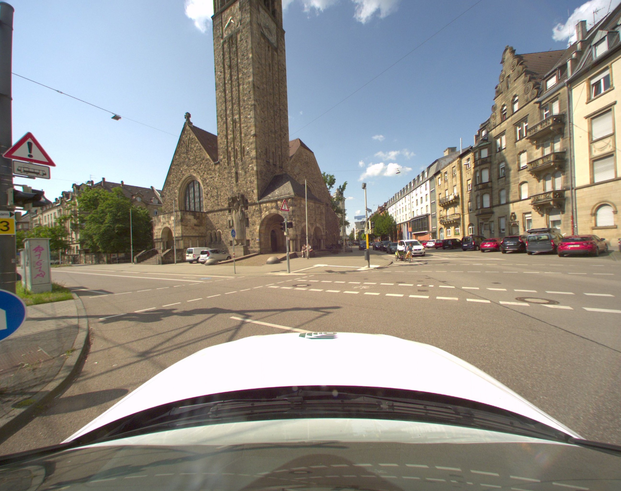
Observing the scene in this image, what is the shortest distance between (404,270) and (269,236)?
2002 cm

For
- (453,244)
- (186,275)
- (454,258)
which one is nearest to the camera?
(186,275)

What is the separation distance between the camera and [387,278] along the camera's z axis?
33.5 feet

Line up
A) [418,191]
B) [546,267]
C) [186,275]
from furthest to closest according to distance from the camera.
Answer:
[418,191] > [186,275] > [546,267]

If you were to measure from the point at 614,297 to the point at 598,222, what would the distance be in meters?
22.4

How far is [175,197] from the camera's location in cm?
3730

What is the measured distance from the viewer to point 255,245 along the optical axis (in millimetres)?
28568

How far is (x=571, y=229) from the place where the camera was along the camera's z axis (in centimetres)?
2214

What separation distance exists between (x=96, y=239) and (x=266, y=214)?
2825cm

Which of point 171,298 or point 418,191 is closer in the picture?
point 171,298

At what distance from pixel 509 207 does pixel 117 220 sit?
56.5m

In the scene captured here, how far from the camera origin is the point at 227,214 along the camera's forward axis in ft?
102

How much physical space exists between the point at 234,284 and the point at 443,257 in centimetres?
1736

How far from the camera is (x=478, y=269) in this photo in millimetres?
12139

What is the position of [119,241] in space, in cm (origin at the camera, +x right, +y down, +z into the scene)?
(-3033, -46, 3611)

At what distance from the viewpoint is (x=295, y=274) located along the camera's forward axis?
13613mm

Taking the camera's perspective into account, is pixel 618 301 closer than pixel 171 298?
Yes

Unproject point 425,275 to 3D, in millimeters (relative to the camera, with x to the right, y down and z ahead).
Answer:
(5223, 1434, 10945)

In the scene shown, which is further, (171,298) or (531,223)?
(531,223)

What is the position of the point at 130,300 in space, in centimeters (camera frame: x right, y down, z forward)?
(-576, 174, 728)

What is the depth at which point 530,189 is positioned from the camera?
26.6 m

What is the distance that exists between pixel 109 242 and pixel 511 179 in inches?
2243

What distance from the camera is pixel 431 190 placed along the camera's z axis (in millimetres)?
55094
